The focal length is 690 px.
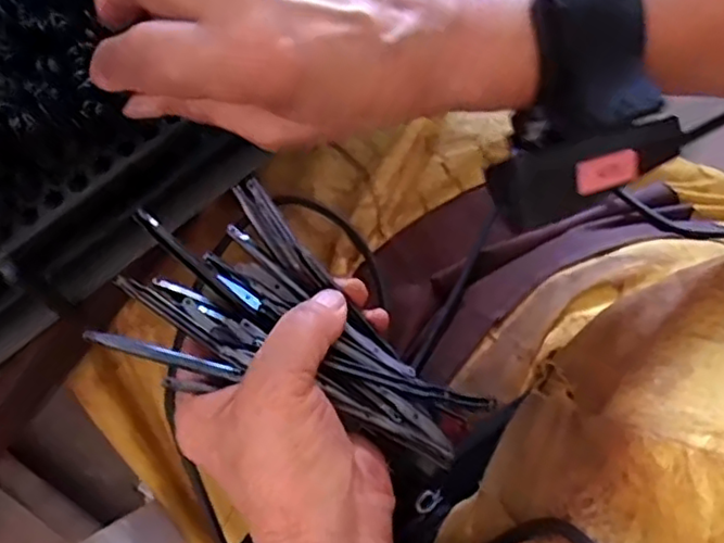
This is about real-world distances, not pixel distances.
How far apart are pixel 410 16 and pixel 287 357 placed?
0.406ft

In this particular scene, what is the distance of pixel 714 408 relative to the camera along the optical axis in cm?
21.2

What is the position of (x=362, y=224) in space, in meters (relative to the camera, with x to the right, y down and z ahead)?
(0.000, -0.027, 0.389)

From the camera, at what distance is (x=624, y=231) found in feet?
1.152

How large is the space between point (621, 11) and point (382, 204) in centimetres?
19.7

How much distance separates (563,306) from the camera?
30.1 cm

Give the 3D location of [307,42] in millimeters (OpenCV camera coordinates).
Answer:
(-15, -64, 193)

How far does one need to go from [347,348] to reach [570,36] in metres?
0.141

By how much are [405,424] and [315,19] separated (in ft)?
0.507

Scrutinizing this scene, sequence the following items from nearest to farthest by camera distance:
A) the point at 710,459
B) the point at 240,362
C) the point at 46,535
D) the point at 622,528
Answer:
the point at 710,459, the point at 622,528, the point at 240,362, the point at 46,535

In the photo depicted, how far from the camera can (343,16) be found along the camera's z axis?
0.658 ft

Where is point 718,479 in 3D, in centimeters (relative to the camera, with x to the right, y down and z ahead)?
(9.1, 5.3, 17.6)

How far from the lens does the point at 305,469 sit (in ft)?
0.757

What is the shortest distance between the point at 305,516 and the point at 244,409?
0.042m

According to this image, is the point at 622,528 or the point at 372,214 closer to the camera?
the point at 622,528

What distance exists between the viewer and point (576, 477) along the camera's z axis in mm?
245

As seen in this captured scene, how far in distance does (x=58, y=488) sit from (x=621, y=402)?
75.6 cm

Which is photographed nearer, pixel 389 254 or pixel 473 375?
pixel 473 375

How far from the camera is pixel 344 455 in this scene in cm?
24.1

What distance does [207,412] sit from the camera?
25.8 cm

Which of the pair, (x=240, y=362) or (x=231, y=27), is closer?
(x=231, y=27)

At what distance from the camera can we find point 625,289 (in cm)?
30.6

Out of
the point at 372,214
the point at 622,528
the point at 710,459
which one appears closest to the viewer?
the point at 710,459
